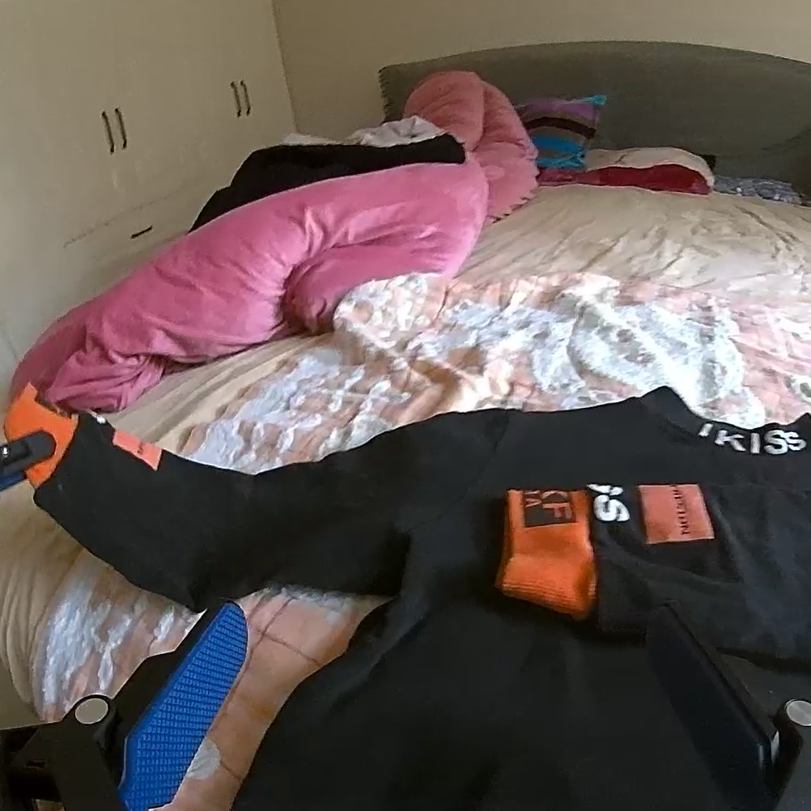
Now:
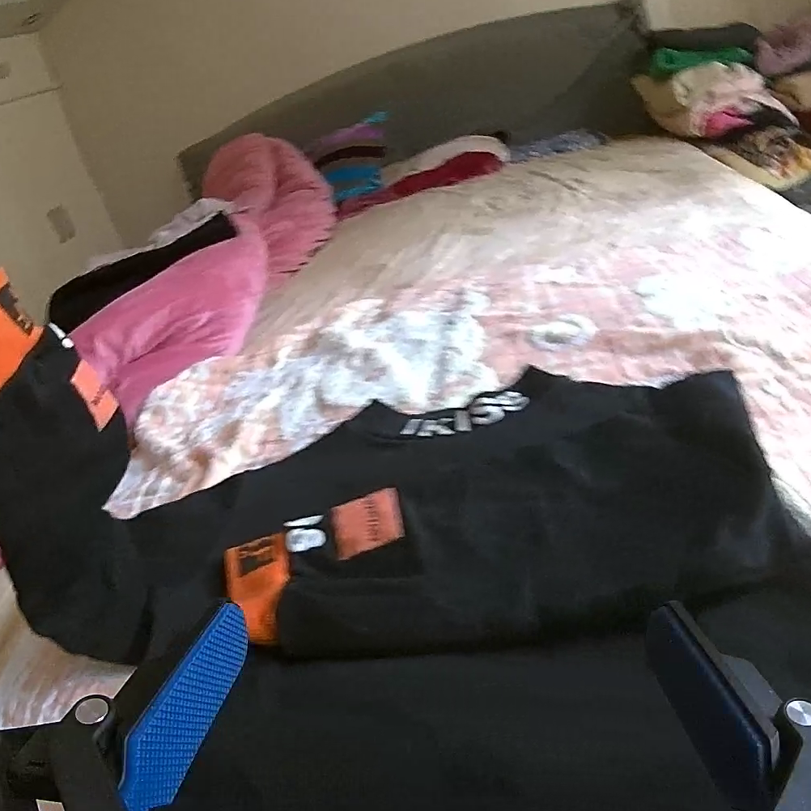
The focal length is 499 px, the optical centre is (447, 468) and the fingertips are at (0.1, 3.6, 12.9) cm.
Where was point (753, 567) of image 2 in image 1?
out of view
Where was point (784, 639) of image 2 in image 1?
out of view
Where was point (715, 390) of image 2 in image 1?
out of view
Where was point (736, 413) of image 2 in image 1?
out of view
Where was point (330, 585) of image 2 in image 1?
[640, 566]
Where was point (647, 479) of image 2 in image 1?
out of view
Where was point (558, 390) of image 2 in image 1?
out of view
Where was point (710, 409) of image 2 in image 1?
out of view
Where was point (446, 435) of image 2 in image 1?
[740, 452]
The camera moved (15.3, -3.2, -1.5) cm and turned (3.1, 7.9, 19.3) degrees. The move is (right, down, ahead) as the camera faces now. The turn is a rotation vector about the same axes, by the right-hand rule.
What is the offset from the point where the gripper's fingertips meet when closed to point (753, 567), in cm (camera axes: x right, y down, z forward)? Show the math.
Same point in image 1: out of view, so can't triangulate
Depth: about 19.5 cm
Right of the camera: about 14.1 cm
Down from the camera: about 4.6 cm
From the fingertips = (right, down, depth) - fingertips = (14.1, 4.6, 19.5) - (0.1, 3.6, 12.9) = (14.0, 1.0, 6.6) cm
Between the fingers? no
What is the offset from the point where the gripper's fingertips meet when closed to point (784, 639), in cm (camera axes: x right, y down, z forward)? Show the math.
Same point in image 1: out of view, so can't triangulate
Depth: about 16.6 cm
Right of the camera: about 14.3 cm
Down from the camera: about 7.2 cm
From the fingertips = (right, down, depth) - fingertips = (14.3, 7.2, 16.6) - (0.1, 3.6, 12.9) = (14.2, 3.6, 3.7) cm
Between the fingers? no
